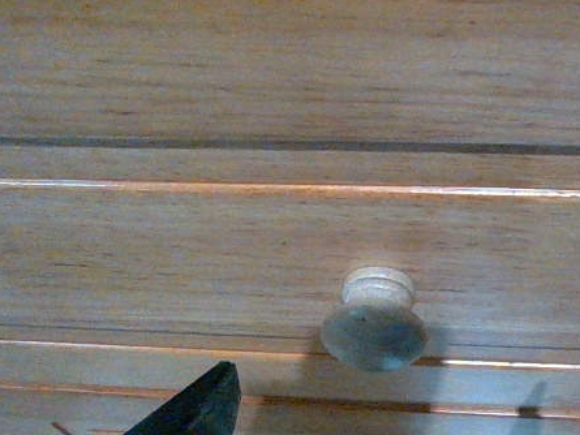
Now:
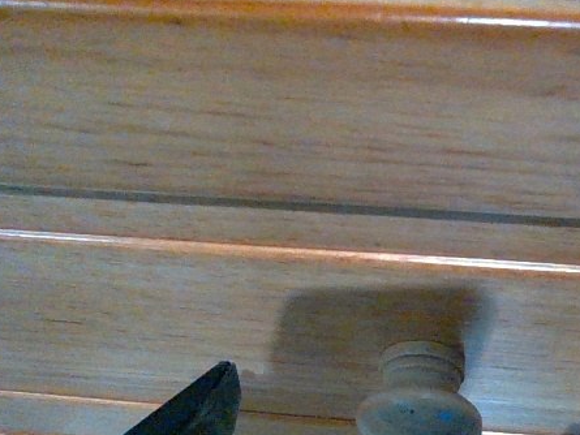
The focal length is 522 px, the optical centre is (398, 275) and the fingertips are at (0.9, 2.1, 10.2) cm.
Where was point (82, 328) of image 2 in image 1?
[87, 271]
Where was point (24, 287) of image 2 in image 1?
[34, 232]
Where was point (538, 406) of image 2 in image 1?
[486, 329]
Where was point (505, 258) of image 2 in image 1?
[431, 184]
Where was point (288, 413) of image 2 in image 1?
[277, 349]
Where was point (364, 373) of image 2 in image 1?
[334, 302]
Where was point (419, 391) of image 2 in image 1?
[370, 303]
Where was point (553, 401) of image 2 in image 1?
[497, 323]
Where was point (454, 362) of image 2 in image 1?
[403, 283]
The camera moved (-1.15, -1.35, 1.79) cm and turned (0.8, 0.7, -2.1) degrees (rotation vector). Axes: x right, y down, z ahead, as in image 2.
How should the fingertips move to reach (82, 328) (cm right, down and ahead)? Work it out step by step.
Match in image 1: (87, 271)
Lens distortion: small
Without the rotation = (87, 271) rotated by (-0.8, -0.7, 2.1) degrees = (79, 267)
Disparity in y = 267 − 328 = -61 px
Pixels from centre = 267 − 275 = -8 px
Depth = (focal length × move down − pixels from centre × move ahead) ÷ disparity = (522 × (-1.35) − (-8) × 1.79) ÷ (-61) = (-704.7 − (-14.32)) ÷ (-61) = -690.38 ÷ (-61) = 11.3 cm
Right of the camera = (x − centre x) × depth ÷ focal length = (82 − 398) × 11.3 ÷ 522 = -6.8 cm
Down from the camera = (y − centre y) × depth ÷ focal length = (328 − 275) × 11.3 ÷ 522 = 1.1 cm
Offset = (right, down, depth) − fingertips = (-6.8, 1.1, 11.3) − (0.9, 2.1, 10.2) = (-7.7, -1.0, 1.1) cm
Would closing now pinch that exact spot? no
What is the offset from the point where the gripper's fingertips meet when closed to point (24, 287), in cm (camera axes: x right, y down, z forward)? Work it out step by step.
Match in image 1: (34, 232)
Lens distortion: small
Without the rotation = (34, 232) rotated by (-0.8, -0.7, 2.1) degrees = (27, 225)
Disparity in y = 225 − 287 = -62 px
Pixels from centre = 225 − 275 = -50 px
Depth = (focal length × move down − pixels from centre × move ahead) ÷ disparity = (522 × (-1.35) − (-50) × 1.79) ÷ (-62) = (-704.7 − (-89.5)) ÷ (-62) = -615.2 ÷ (-62) = 9.9 cm
Right of the camera = (x − centre x) × depth ÷ focal length = (24 − 398) × 9.9 ÷ 522 = -7.1 cm
Down from the camera = (y − centre y) × depth ÷ focal length = (287 − 275) × 9.9 ÷ 522 = 0.2 cm
Offset = (right, down, depth) − fingertips = (-7.1, 0.2, 9.9) − (0.9, 2.1, 10.2) = (-8.0, -1.9, -0.3) cm
Would closing now pinch that exact spot? no
